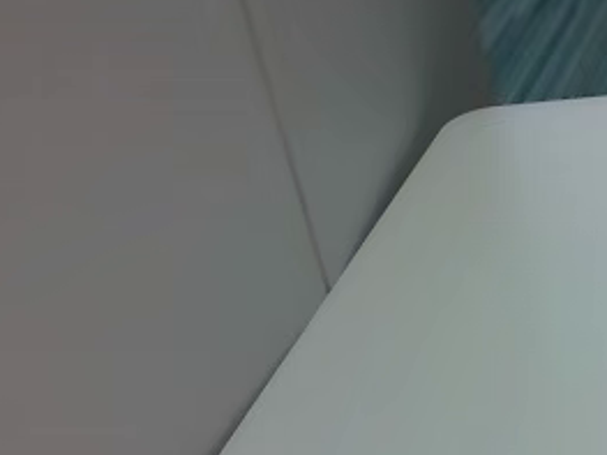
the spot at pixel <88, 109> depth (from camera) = 0.565 m
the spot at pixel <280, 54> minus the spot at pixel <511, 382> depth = 0.097 m
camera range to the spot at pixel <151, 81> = 0.604 m
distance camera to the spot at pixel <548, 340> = 0.636 m
